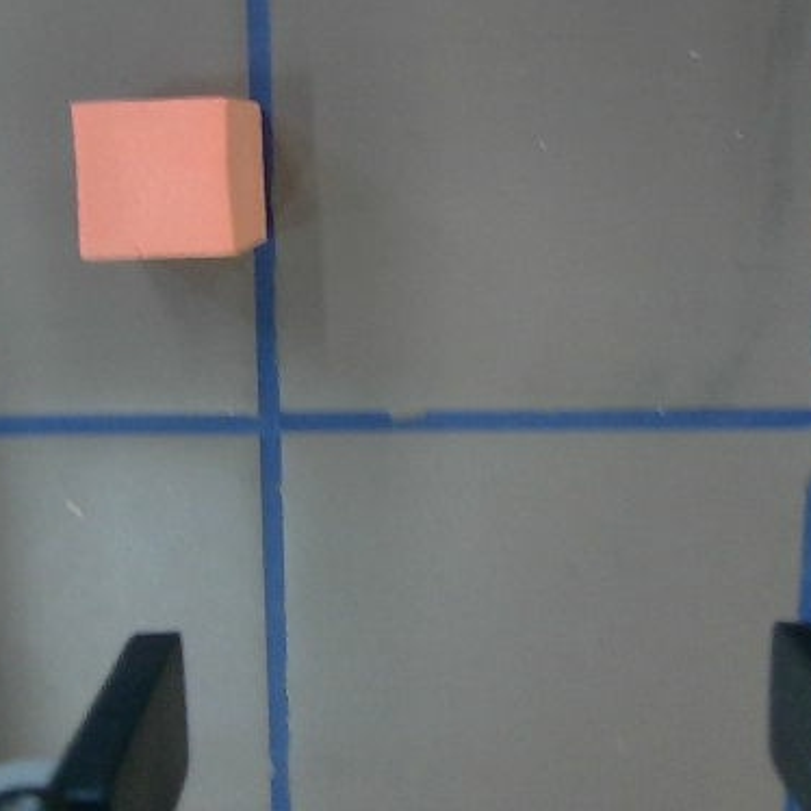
- the orange block side-to-side offset relative to the gripper: 10 centimeters left
- the orange block forward separation from the gripper tips along the gripper's pointing direction: 22 centimeters
- the orange block vertical alignment error from the gripper's centerline, hand camera: 8 centimeters up
